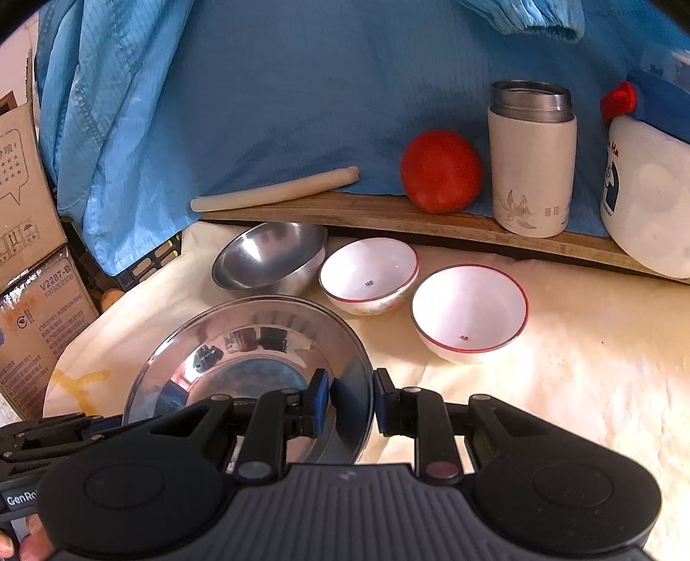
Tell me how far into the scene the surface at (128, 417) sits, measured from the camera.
Looks like 13.9 centimetres.
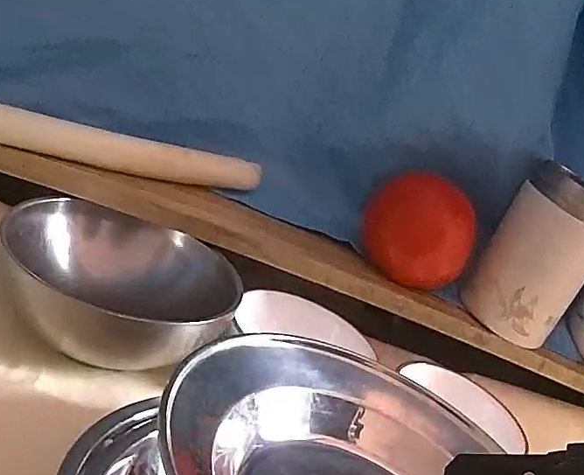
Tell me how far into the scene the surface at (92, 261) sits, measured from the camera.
Looks like 33.8 centimetres.
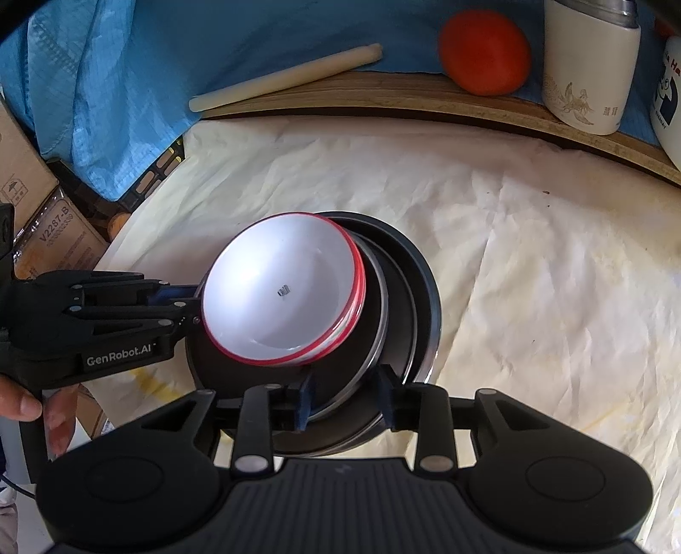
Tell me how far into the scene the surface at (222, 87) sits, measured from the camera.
Looks like 30.1 centimetres.
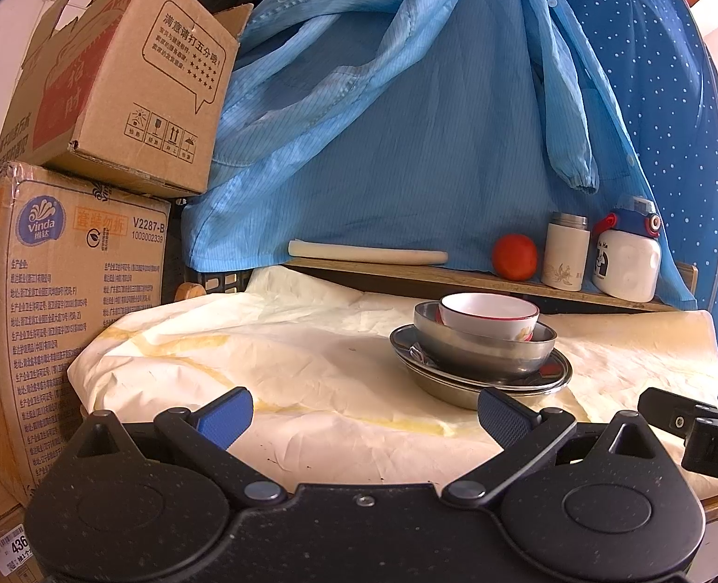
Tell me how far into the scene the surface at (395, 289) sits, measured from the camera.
Looks like 51.9 centimetres.
